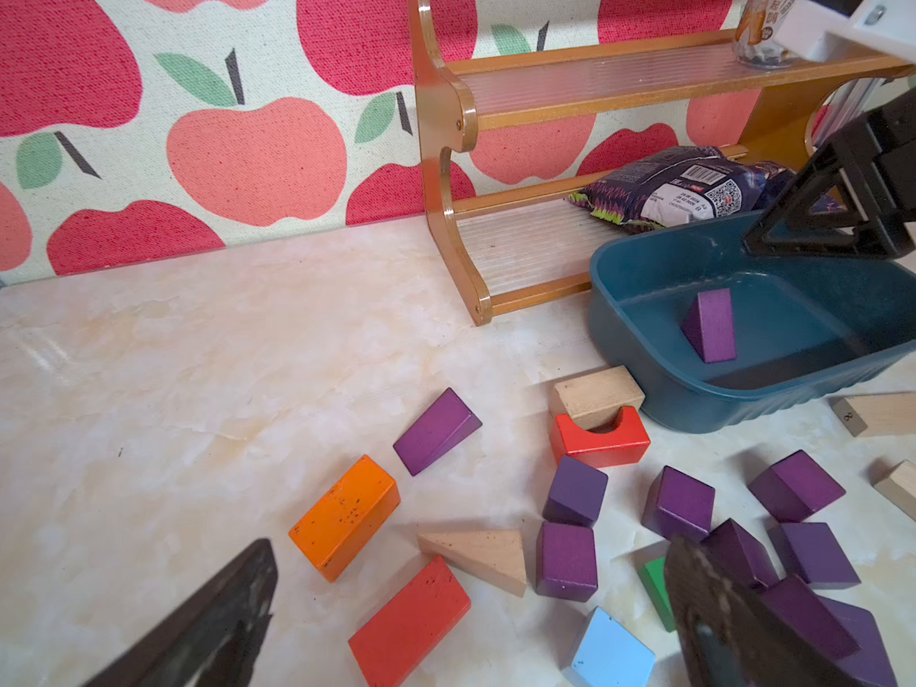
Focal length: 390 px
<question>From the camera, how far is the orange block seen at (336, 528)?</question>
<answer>Approximately 22.0 cm.</answer>
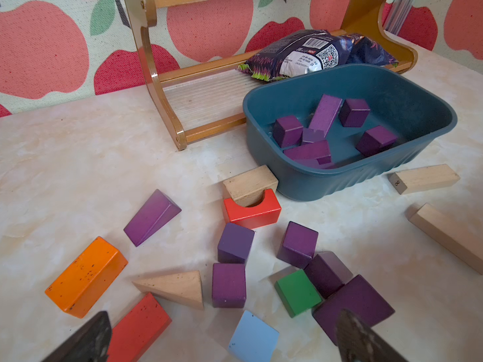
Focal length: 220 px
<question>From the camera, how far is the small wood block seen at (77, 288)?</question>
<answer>Approximately 19.0 cm.</answer>
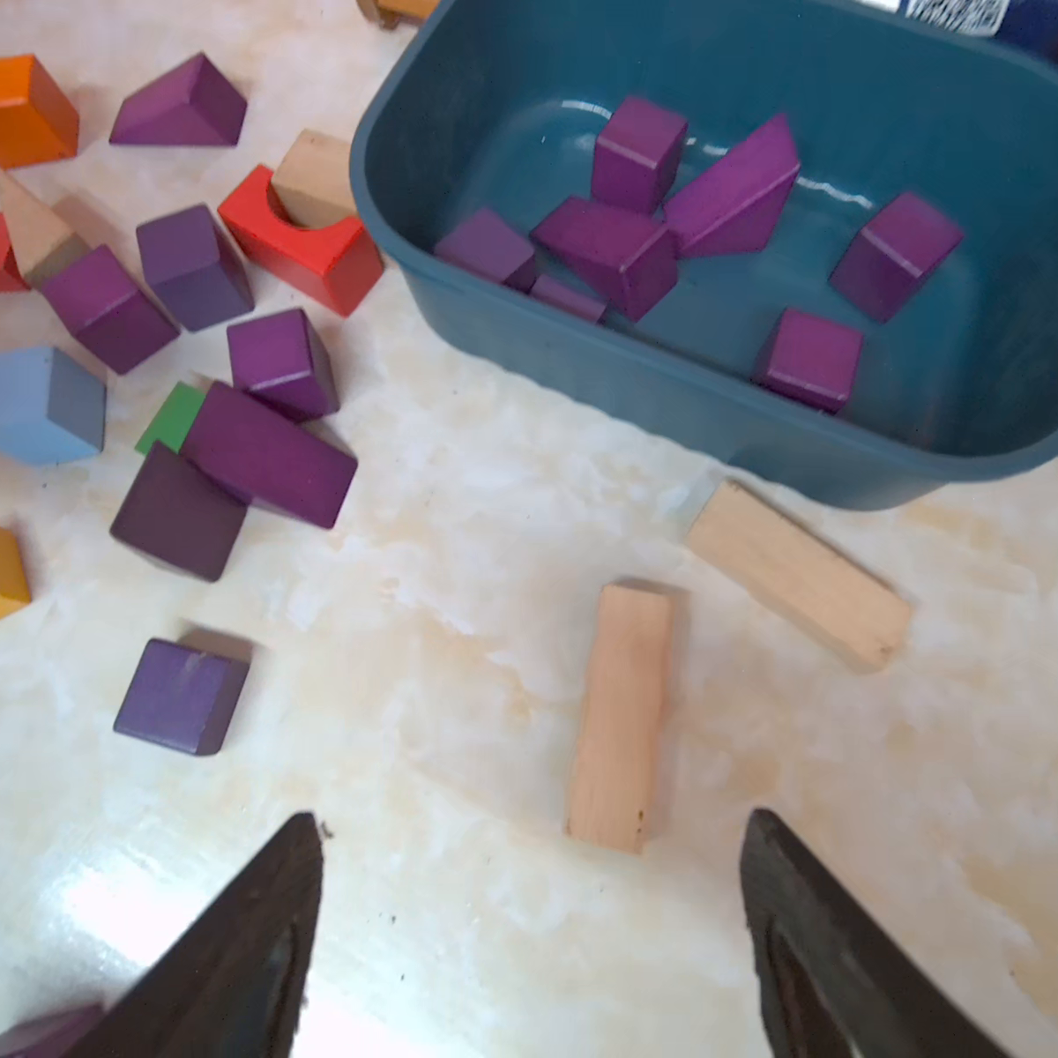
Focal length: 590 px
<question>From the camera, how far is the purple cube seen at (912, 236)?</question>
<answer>Approximately 22.8 cm.</answer>
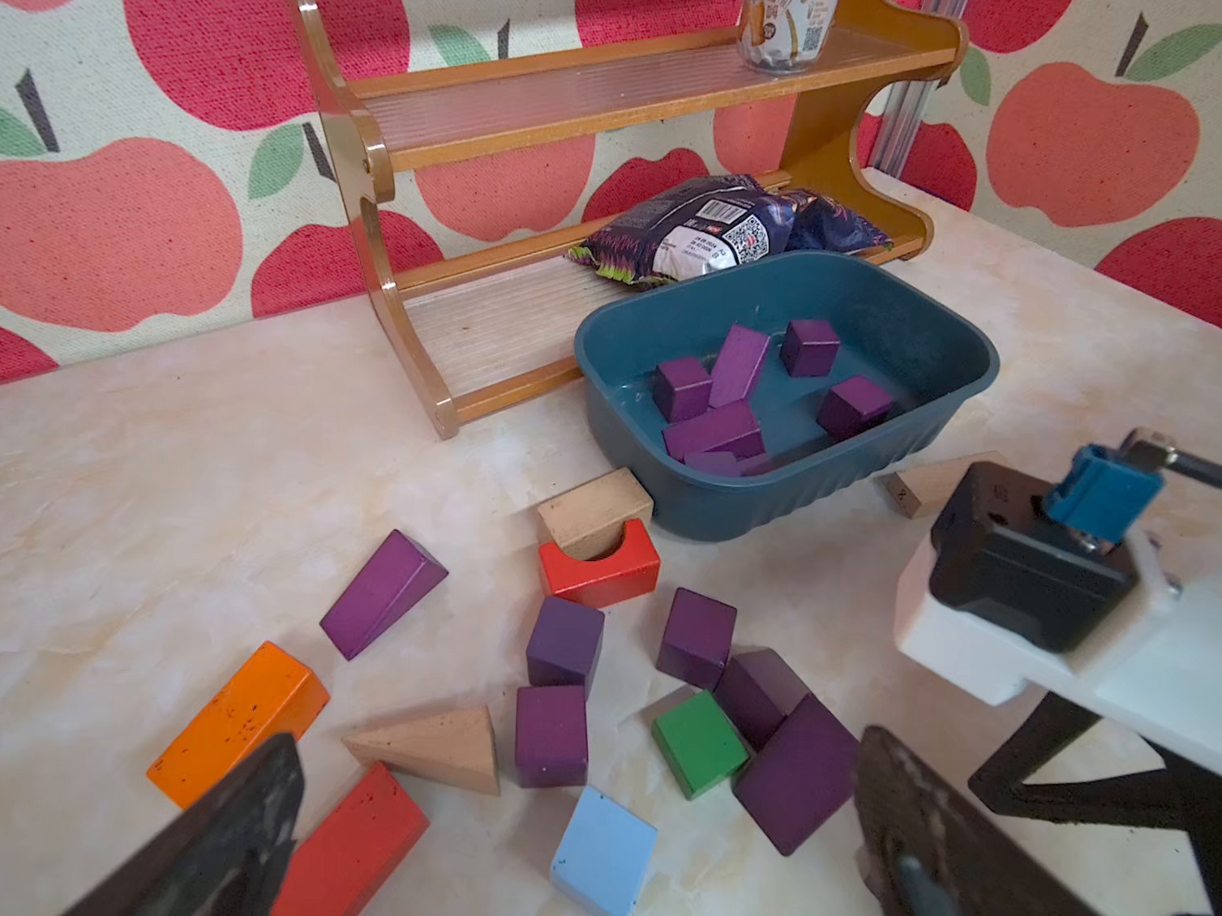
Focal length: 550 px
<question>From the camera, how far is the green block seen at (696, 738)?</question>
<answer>Approximately 23.3 cm.</answer>
